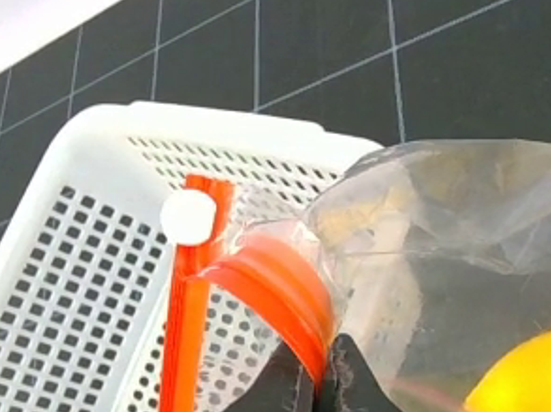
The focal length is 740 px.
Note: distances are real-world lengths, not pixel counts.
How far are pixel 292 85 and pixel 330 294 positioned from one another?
397mm

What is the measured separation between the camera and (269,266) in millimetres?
125

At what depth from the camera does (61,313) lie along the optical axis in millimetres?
461

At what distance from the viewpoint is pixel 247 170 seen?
38.2 centimetres

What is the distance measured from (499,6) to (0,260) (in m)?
0.328

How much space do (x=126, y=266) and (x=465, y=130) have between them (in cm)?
22.9

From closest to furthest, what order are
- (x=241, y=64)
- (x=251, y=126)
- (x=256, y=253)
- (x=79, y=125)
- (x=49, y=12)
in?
1. (x=256, y=253)
2. (x=251, y=126)
3. (x=79, y=125)
4. (x=241, y=64)
5. (x=49, y=12)

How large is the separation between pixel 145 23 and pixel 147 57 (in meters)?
0.041

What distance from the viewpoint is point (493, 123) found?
1.322ft

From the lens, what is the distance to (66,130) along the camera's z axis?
1.490 ft

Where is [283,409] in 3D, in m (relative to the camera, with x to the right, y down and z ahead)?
(0.001, 0.028, 0.101)

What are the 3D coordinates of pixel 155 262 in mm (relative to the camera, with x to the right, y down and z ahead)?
(-79, 38, 493)

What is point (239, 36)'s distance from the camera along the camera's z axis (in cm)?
57.1

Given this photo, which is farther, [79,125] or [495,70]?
[79,125]

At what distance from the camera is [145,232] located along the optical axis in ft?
1.607

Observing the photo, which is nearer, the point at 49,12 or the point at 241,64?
the point at 241,64

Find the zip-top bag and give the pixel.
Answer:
[536, 251]

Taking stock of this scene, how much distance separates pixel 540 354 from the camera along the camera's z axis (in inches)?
9.92
